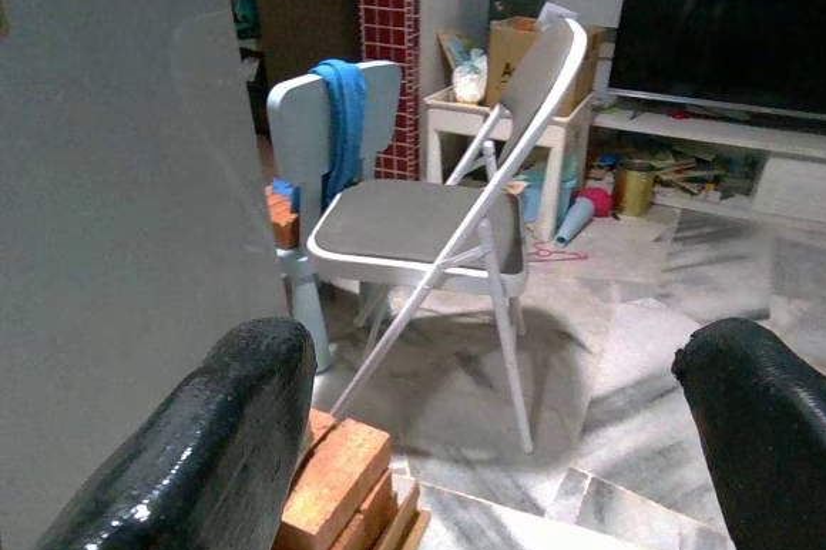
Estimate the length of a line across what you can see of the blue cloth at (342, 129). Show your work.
Actual size ≈ 24.0 cm
Opposite edges: (336, 60), (347, 186)
Size in the image = √((347 − 336)² + (186 − 60)²) = 126 px
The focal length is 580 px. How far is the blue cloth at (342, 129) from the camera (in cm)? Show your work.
Distance = focal length × actual size ÷ size in the image = 580 × 24.0 ÷ 126 = 110.5 cm
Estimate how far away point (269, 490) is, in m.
0.08
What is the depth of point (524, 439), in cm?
111.3
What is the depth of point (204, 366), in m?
0.08
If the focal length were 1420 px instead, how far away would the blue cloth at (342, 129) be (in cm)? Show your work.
Distance = focal length × actual size ÷ size in the image = 1420 × 24.0 ÷ 126 = 270.5 cm
